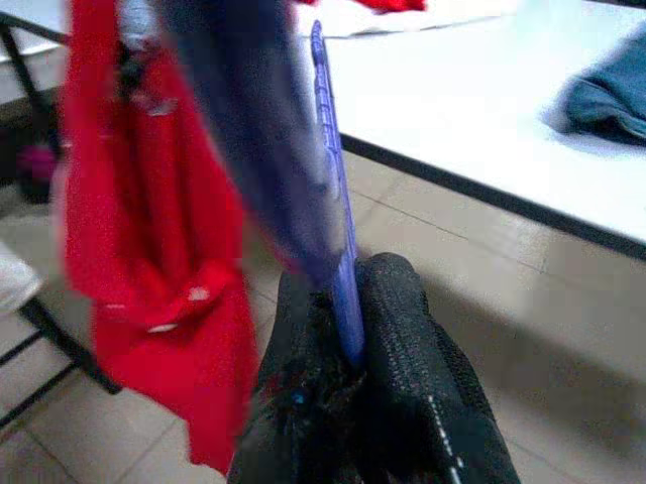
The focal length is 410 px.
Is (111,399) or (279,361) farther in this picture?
(111,399)

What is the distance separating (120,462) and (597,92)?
0.957m

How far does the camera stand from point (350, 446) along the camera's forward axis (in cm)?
6.1

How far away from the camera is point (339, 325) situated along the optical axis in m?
0.067

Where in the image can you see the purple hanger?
(346, 305)

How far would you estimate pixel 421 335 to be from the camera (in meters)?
0.064

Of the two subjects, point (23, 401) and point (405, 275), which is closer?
point (405, 275)

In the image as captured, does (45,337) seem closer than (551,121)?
No

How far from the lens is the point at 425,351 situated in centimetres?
6.2

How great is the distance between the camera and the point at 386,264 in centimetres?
8.1

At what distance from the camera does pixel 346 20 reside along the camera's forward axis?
0.492m

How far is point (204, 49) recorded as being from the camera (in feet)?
0.166

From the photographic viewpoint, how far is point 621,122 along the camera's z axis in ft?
1.051

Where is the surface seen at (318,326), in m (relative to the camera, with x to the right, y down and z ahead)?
(-0.001, 0.014, 0.066)

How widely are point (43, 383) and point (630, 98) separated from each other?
43.23 inches

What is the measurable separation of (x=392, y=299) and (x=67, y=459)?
98.2cm

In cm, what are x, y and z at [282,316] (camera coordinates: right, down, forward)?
(-0.7, 1.4, 7.2)
